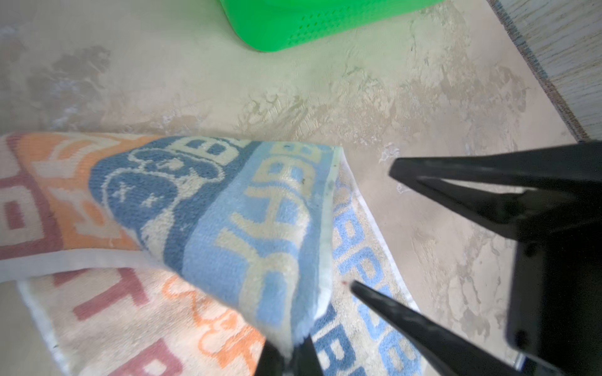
Operator: Which is the more faraway one, the point at (473, 90) or the point at (139, 297)?
Robot: It would be the point at (473, 90).
Operator: Which is the more faraway one, the point at (485, 225) or the point at (174, 110)?
Robot: It would be the point at (174, 110).
Operator: Which is the more faraway one, the point at (391, 139) or the point at (247, 63)?
Robot: It would be the point at (391, 139).
Operator: depth from camera for the point at (319, 43)
Robot: I'd say 23.0 cm.
